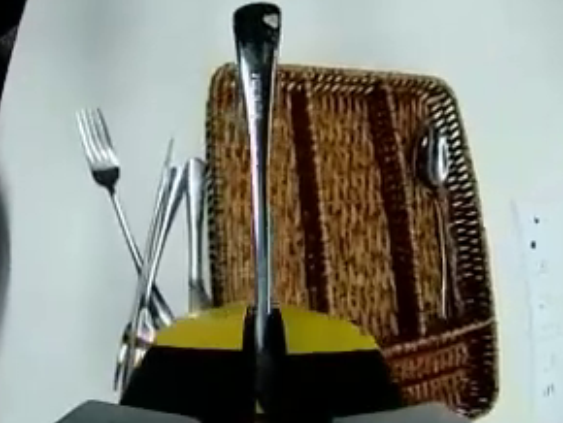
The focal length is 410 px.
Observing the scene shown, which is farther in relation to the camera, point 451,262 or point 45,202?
point 451,262

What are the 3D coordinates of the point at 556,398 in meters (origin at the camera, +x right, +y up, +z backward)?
(0.361, -0.269, -0.415)

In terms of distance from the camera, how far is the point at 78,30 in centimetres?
35.9

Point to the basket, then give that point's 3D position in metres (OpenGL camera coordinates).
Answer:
[362,96], at (0.084, 0.117, -0.407)

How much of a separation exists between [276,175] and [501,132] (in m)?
0.314

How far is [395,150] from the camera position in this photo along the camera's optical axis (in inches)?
14.71

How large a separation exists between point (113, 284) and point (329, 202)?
0.680 feet

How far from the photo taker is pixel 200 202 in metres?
0.358

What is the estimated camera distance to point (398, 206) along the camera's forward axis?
37.7 cm

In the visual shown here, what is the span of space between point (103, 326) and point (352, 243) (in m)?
0.234

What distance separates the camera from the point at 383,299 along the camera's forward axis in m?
0.376

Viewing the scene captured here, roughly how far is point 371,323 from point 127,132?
0.286 metres

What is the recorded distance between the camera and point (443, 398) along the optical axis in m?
0.371

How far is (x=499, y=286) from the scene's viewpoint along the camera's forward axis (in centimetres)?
42.4

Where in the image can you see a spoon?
(257,165)

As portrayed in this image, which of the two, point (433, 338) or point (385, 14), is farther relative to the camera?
point (385, 14)

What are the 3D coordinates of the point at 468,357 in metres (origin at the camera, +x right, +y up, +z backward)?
(0.194, -0.161, -0.381)

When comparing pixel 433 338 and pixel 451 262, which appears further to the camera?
pixel 451 262

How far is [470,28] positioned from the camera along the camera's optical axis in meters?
0.506
